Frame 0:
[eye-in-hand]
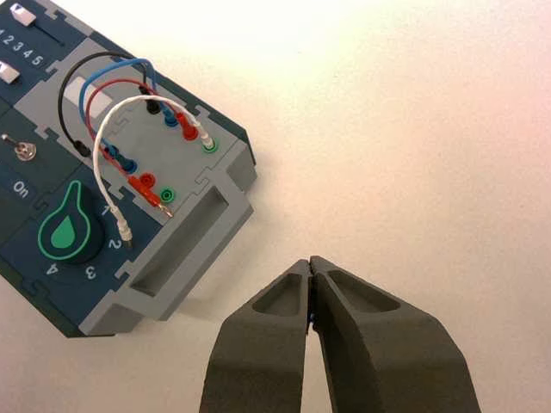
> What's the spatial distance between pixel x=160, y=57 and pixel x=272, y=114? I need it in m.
The distance is about 0.166 m.
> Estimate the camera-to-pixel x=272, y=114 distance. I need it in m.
The camera is 0.425 m from pixel x=272, y=114.
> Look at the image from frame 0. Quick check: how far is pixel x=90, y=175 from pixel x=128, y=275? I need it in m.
Best guess: 0.097 m.
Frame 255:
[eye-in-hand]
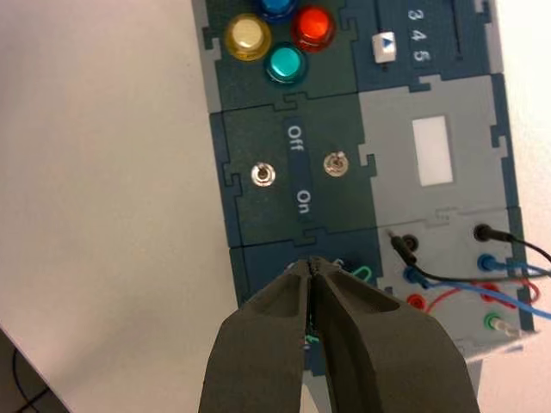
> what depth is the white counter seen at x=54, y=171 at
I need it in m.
Looks like 0.356 m.
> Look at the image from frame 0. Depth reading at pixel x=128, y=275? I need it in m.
0.290 m or so.
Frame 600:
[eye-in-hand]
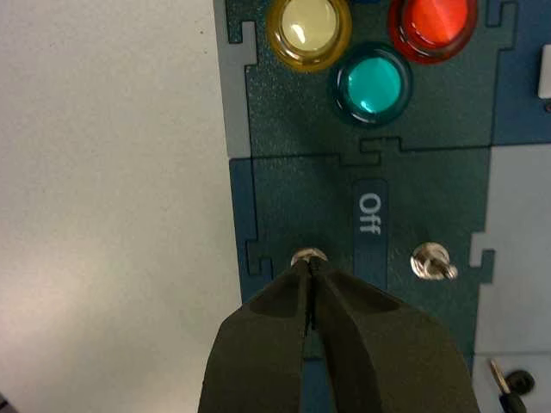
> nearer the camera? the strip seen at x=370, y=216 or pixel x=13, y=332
Closer: the strip seen at x=370, y=216
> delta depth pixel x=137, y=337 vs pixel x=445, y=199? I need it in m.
Looks like 0.129 m.
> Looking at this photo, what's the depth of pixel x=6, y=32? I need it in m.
Roughly 0.233 m from the viewpoint.
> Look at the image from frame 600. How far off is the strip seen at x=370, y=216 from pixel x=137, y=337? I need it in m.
It's about 0.216 m.
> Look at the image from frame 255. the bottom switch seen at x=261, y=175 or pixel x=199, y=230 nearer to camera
the bottom switch seen at x=261, y=175
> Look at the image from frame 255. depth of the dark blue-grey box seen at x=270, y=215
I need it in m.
Close to 0.268 m.
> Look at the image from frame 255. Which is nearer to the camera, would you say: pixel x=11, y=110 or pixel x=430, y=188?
I'd say pixel x=430, y=188.
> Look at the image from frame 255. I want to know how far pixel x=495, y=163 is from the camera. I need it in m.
0.265 m, roughly.
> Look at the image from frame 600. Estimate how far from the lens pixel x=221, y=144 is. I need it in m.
0.242 m.
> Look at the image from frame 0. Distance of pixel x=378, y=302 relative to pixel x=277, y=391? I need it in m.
Roughly 0.038 m.
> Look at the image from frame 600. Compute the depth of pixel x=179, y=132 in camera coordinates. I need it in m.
0.241 m.
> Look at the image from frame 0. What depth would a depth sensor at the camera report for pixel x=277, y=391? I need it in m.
Maybe 0.069 m.
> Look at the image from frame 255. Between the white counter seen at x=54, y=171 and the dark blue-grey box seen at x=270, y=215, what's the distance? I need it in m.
Somewhere around 0.230 m.
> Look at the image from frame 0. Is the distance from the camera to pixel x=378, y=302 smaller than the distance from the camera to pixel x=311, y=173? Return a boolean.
True
